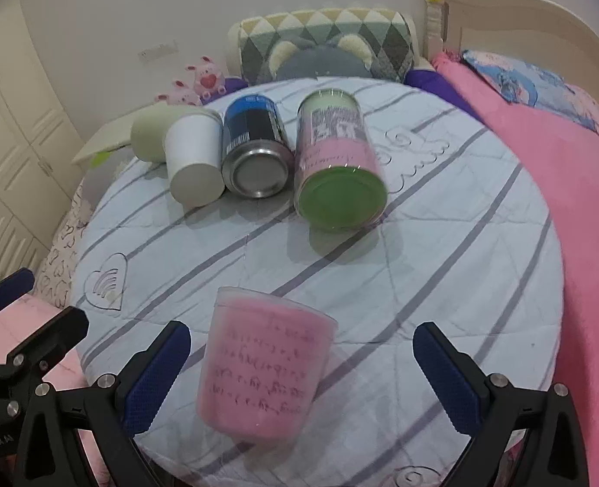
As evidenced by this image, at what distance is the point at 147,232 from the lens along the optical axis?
23.7 cm

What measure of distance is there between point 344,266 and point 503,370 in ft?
0.450

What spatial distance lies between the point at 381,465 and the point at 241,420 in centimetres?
8.7

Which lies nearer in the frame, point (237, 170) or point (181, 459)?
point (181, 459)

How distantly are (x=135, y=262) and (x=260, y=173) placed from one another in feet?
0.467

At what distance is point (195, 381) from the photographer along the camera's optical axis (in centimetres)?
15.0

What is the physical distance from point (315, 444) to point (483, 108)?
0.887 m

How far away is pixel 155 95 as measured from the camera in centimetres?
116.7

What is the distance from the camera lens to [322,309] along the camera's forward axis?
17.2 cm

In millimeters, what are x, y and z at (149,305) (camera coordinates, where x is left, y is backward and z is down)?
(121, -188, 49)

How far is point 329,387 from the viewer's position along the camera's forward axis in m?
0.140

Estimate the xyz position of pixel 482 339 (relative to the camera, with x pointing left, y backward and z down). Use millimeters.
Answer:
(-118, -135, 61)

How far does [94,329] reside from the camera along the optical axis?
0.179m

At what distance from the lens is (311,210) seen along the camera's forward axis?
0.187 m

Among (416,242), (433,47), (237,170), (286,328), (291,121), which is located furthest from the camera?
(433,47)

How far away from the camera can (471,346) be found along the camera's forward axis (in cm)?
13.5

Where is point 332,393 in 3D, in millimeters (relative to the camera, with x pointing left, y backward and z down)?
(-19, -138, 87)

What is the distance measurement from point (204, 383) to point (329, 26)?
3.578ft

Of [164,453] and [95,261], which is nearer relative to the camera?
[164,453]

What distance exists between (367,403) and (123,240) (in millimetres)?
266

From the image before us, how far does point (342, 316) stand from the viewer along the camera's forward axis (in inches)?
6.55

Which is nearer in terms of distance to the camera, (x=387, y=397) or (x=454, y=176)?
(x=387, y=397)

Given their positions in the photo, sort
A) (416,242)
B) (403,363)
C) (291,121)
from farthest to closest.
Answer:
(291,121) > (416,242) > (403,363)
